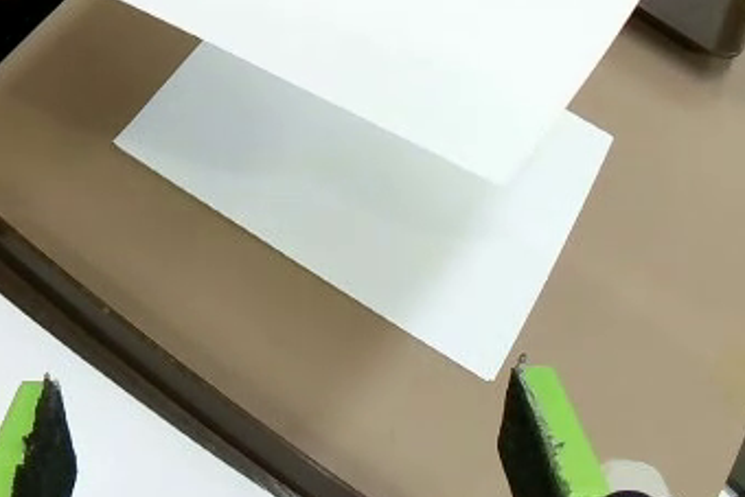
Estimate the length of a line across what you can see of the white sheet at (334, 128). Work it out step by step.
Physical size ≈ 30.0 cm
Edge pixels: (200, 46), (554, 262)
Size in the image = √((554 − 200)² + (262 − 46)²) = 415 px
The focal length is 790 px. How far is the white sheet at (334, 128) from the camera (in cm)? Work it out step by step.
Depth = focal length × physical size ÷ size in the image = 790 × 30.0 ÷ 415 = 57.1 cm
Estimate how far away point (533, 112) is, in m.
0.330
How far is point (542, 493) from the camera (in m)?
0.115
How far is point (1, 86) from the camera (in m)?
0.559
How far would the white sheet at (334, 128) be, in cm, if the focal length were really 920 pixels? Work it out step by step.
Depth = focal length × physical size ÷ size in the image = 920 × 30.0 ÷ 415 = 66.5 cm
